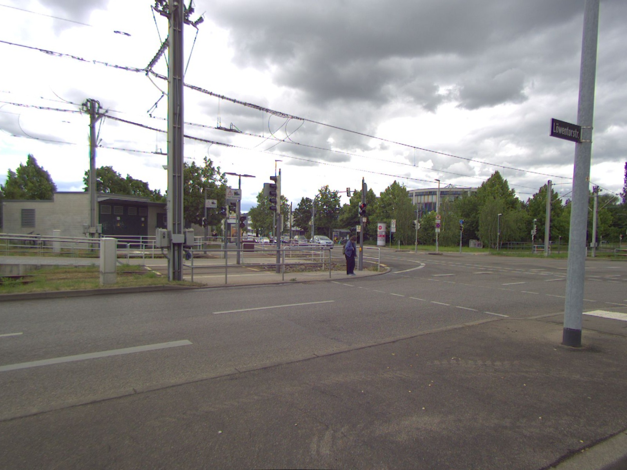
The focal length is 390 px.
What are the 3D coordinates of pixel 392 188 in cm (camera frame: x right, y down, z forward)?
(1527, -862, 7567)

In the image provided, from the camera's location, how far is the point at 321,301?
854cm

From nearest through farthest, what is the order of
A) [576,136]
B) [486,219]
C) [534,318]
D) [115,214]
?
[576,136]
[534,318]
[115,214]
[486,219]

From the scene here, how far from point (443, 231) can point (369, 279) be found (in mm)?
46180

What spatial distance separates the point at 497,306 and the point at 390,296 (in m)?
2.34

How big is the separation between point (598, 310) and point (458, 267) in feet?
36.3

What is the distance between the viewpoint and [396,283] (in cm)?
1208

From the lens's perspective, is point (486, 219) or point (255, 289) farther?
point (486, 219)

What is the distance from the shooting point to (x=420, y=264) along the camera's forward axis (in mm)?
20133

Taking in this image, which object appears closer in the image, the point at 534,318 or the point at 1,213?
the point at 534,318

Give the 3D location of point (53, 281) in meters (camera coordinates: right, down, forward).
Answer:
(-6.66, 1.13, 9.60)

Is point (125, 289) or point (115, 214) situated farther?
point (115, 214)

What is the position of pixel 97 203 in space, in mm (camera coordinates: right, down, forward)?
(-14967, -2069, 26144)

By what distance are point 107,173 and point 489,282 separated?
48.3 m

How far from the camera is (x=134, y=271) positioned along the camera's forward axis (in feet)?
41.6

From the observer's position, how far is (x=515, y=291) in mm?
10802

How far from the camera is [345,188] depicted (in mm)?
41663

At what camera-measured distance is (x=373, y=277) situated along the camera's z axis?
13.6m

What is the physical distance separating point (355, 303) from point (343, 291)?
166cm

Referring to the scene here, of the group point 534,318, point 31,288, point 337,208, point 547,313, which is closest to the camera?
point 534,318

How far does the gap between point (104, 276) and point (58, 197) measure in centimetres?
2129

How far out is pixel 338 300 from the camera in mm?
8595

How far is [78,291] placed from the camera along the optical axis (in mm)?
8723
